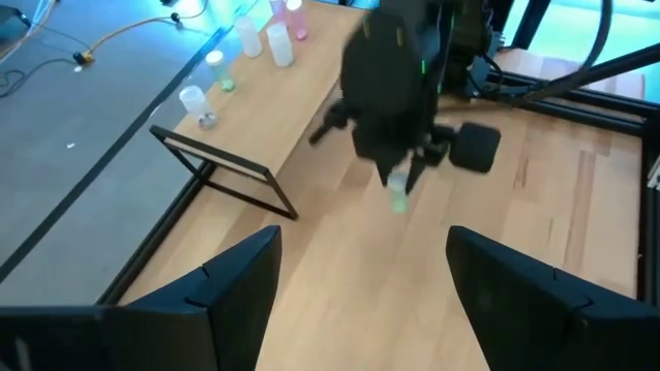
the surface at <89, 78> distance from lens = 219.5 cm.
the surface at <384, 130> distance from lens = 28.6 cm.
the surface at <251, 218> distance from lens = 59.4 cm.
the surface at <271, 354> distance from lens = 47.8 cm.
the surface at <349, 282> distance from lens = 51.9 cm.
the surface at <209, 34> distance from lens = 231.5 cm.
